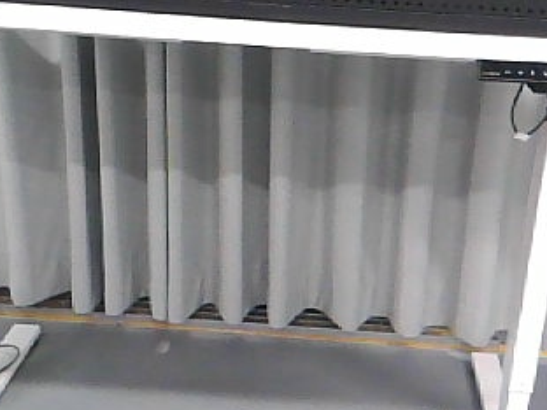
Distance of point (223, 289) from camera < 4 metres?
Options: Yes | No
Yes

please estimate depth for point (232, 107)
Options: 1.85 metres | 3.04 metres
1.85 metres

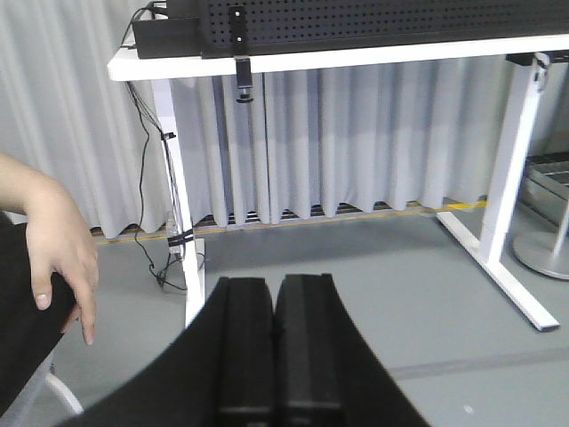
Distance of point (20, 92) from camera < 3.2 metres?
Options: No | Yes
Yes

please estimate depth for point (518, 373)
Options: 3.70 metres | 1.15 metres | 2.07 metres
1.15 metres

